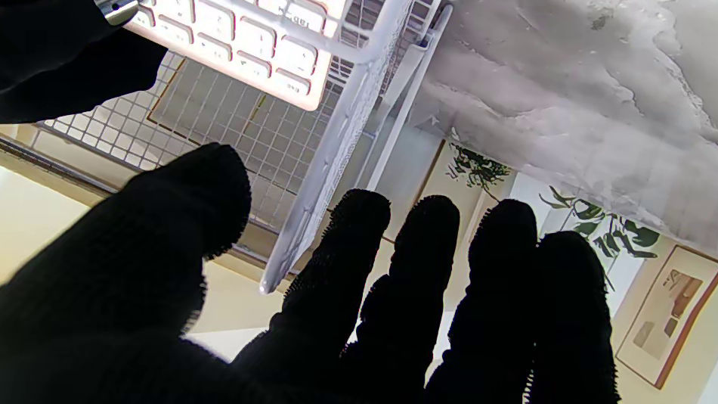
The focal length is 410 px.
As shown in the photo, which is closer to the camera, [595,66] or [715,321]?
[595,66]

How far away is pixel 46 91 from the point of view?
8.46 inches

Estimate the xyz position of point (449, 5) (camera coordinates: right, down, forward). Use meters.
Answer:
(0.050, -0.109, 0.235)

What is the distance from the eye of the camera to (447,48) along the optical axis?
28.2 cm

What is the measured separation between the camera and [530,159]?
1.365 feet

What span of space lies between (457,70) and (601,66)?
10.0 cm

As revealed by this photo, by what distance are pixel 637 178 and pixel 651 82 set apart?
6.06 inches

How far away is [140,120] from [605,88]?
486mm

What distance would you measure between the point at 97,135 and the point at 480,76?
0.448 meters

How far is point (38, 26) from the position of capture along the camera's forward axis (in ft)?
0.525

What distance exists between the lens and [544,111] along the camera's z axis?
0.309 m

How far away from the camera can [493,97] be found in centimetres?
32.2

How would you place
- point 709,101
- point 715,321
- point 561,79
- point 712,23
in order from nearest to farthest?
point 712,23 < point 709,101 < point 561,79 < point 715,321

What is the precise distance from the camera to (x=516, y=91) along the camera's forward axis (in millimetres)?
297

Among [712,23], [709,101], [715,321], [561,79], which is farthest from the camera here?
[715,321]

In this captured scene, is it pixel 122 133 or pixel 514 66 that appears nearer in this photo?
pixel 514 66

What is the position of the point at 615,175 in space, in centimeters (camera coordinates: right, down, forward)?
(22.3, -2.3, 36.4)

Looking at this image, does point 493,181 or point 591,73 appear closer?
point 591,73

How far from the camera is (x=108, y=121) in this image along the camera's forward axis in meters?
0.499

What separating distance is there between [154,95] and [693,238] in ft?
2.059

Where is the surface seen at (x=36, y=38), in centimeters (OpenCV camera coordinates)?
(-12.7, -6.4, 16.0)

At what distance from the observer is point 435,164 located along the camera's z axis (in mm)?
496

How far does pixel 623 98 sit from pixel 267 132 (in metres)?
0.367
